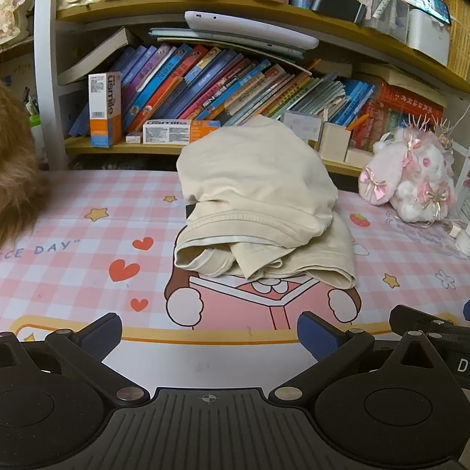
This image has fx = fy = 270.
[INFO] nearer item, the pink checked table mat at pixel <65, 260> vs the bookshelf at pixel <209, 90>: the pink checked table mat
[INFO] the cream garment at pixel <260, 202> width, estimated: 18.8 centimetres
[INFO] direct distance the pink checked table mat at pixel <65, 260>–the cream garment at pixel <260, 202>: 22.2 centimetres
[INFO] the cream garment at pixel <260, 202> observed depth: 27.3 centimetres
